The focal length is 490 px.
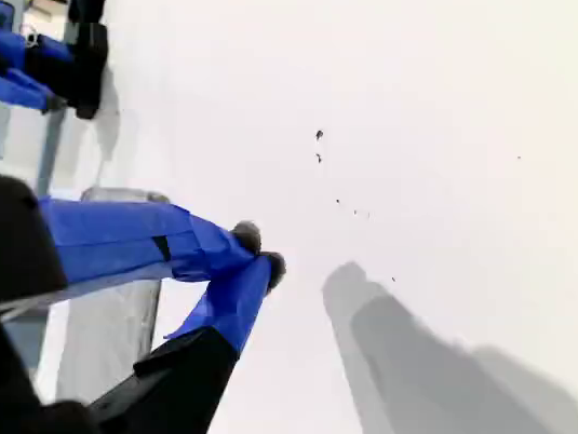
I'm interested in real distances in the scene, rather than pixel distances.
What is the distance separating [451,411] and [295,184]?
96 mm

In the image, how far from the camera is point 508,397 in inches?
4.01

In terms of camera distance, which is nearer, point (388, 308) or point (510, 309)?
point (510, 309)

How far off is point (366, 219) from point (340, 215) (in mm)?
12

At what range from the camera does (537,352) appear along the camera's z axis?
0.321ft

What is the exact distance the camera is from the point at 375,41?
15.2cm

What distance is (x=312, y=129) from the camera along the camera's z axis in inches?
6.94

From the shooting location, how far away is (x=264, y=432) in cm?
17.9

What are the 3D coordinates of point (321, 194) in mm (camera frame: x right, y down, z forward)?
(11, -8, 167)

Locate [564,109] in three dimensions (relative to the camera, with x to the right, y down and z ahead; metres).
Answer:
(0.056, -0.022, 0.099)

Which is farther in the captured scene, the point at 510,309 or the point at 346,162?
the point at 346,162

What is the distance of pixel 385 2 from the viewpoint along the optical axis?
15.0 cm

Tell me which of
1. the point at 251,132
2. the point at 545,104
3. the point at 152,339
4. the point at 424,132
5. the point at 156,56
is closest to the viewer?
the point at 545,104

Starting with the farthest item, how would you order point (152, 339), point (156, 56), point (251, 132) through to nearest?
point (156, 56) > point (152, 339) > point (251, 132)

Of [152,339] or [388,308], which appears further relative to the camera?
[152,339]

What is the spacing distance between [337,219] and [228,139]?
0.330 feet

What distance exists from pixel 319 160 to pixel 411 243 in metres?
0.054

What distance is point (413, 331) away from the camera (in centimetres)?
12.5

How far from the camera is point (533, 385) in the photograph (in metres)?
0.098

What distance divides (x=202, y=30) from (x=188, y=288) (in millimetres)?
150

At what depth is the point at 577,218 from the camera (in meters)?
0.094

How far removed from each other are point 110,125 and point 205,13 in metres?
0.216

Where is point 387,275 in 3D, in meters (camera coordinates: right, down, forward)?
(0.027, 0.016, 0.136)
